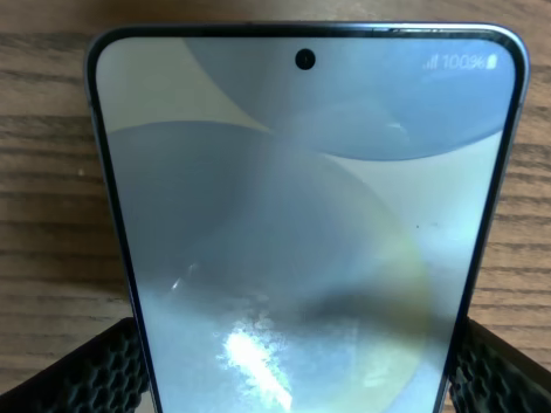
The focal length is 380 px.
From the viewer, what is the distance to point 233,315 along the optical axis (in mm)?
82

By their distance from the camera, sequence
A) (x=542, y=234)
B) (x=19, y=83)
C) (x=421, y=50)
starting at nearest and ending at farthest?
(x=421, y=50), (x=19, y=83), (x=542, y=234)

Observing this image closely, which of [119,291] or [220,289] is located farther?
[119,291]

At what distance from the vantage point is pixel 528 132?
0.104 meters

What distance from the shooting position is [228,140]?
0.067m

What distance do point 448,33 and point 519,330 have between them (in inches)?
4.46

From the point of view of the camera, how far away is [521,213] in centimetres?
11.2

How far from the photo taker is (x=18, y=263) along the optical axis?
3.88 inches

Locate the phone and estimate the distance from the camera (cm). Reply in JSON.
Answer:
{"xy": [300, 206], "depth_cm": 7.2}

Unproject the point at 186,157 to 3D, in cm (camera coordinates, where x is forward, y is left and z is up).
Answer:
(6.8, 1.6, 0.9)

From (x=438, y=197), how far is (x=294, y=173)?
0.090 feet

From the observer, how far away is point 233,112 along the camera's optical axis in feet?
0.213

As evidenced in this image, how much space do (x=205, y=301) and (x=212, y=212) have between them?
2.0 centimetres

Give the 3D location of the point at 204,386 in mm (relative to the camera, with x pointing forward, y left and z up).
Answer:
(89, 17, -42)

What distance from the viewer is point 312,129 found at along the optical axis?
2.58 inches

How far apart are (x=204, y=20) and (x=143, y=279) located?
58mm

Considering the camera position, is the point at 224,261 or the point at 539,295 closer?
the point at 224,261

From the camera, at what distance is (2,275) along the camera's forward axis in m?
0.099
